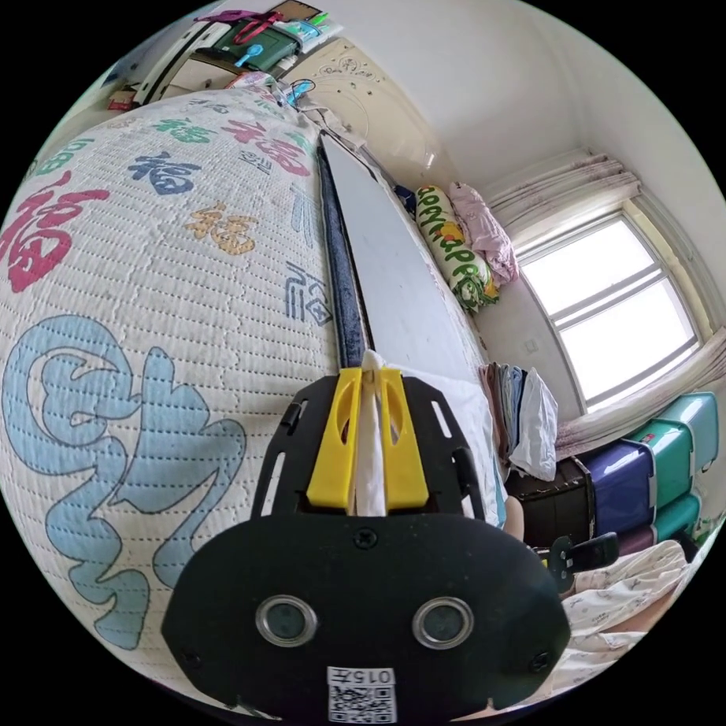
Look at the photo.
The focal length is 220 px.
Of pixel 290,301 and pixel 505,417, is the latter farther from the camera? Yes
Of pixel 350,229 and pixel 415,298, is the latter farther from the camera? Yes
Of pixel 190,399 and pixel 504,282, is the latter farther from the camera? Yes
the camera and pixel 535,247 less than 500 cm apart? Yes
